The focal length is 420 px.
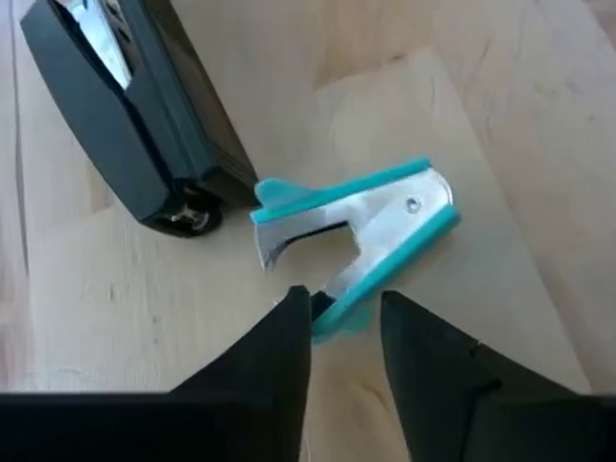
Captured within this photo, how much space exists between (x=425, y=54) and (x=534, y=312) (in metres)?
0.091

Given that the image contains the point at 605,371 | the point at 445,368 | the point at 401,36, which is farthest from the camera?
the point at 401,36

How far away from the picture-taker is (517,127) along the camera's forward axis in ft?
0.422

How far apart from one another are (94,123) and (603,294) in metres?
0.161

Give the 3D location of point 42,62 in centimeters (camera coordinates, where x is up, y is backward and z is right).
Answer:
(6.2, -15.1, -9.7)

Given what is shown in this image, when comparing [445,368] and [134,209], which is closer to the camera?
[445,368]

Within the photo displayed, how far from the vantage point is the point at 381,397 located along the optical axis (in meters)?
0.121

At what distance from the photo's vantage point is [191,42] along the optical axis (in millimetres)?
171

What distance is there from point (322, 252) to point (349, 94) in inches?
2.25

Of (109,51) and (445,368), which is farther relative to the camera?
(109,51)

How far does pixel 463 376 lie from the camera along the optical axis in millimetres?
63

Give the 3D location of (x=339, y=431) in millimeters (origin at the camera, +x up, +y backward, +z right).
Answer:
(-59, -122, 9)

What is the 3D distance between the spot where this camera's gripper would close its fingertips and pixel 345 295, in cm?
0.3

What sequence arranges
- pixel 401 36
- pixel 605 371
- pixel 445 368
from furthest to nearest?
pixel 401 36
pixel 605 371
pixel 445 368

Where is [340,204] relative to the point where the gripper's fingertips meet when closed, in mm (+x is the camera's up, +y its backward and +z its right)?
(27, -7, -1)

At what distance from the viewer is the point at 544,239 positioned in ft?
0.391

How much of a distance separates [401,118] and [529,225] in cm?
5.3

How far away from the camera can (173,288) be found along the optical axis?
0.148 meters

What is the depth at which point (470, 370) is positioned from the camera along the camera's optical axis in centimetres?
6.4

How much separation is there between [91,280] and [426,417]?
13.4 centimetres

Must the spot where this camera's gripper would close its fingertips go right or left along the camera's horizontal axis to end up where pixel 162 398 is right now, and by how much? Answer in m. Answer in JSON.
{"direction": "left", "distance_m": 0.023}

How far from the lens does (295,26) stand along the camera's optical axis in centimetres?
16.0

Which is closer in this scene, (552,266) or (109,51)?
(552,266)

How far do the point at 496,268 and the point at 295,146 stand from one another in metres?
0.077

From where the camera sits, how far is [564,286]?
115 millimetres

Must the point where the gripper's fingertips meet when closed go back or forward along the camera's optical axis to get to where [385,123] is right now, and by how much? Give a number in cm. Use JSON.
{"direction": "forward", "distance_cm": 3.2}

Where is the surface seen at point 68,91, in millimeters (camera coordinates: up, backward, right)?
(48, -143, -83)
